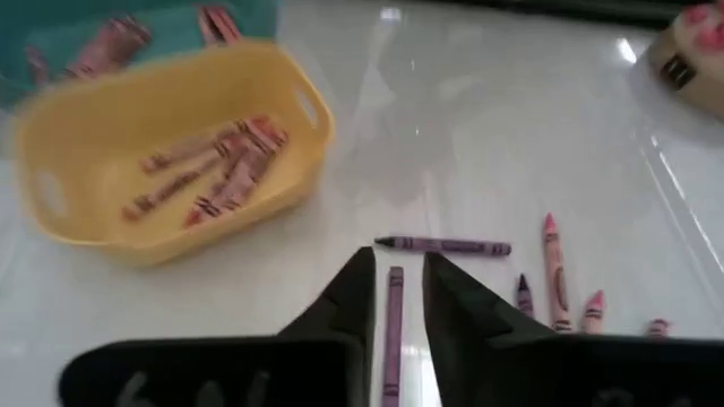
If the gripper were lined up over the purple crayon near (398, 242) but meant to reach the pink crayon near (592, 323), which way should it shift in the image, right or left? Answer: Right.
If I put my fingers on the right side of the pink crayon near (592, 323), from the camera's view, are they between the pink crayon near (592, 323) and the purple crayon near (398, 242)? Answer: No.
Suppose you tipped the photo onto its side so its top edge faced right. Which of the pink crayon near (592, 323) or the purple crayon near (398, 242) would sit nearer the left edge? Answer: The pink crayon.
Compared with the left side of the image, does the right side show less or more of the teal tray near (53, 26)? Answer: Less.
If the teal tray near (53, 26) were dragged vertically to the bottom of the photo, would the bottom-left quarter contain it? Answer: Yes.
